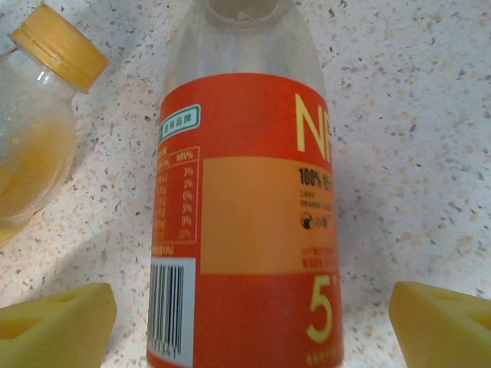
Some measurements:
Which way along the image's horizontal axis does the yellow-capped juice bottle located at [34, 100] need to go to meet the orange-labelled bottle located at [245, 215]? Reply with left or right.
right
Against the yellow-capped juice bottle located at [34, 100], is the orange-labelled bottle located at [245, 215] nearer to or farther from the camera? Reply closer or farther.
closer
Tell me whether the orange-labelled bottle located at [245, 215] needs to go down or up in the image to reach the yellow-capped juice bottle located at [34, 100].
up
